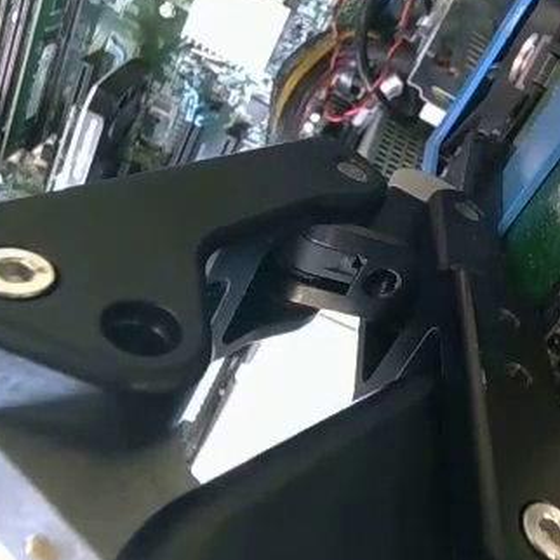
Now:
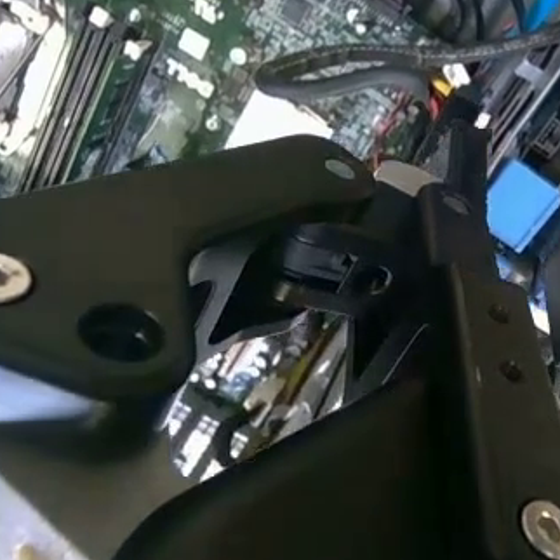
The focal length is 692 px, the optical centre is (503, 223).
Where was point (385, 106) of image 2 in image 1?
out of view
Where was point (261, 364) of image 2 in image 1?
hidden
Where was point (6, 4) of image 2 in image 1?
out of view
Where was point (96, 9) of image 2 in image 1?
out of view
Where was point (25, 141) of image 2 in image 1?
out of view
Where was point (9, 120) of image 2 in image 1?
out of view
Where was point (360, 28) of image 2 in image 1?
out of view
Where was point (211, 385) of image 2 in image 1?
hidden
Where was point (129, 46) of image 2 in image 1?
out of view
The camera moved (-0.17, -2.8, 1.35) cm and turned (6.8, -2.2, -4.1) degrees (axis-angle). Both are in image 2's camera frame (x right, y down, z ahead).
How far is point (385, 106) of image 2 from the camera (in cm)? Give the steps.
In image 1: out of view, so can't triangulate
Estimated depth ≈ 35.8 cm
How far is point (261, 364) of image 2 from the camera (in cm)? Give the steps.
In image 1: hidden, so can't triangulate
Estimated depth ≈ 42.3 cm
